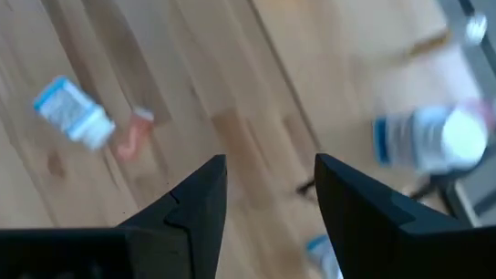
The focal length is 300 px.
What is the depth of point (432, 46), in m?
0.272
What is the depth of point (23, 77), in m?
0.367
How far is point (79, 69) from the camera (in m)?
0.381
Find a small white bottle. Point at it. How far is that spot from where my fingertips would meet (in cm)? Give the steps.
Where the fingertips would meet: pixel (276, 166), depth ≈ 10.9 cm
Small white bottle: pixel (64, 105), depth ≈ 33.7 cm
Ahead = object depth - fingertip depth = 33.7 - 10.9 = 22.8 cm
Right of the fingertips ≈ -22.1 cm
Down from the fingertips ≈ -3.0 cm
Distance = √(ahead² + right² + down²) = √(22.8² + (-22.1)² + (-3.0)²) = 31.9 cm
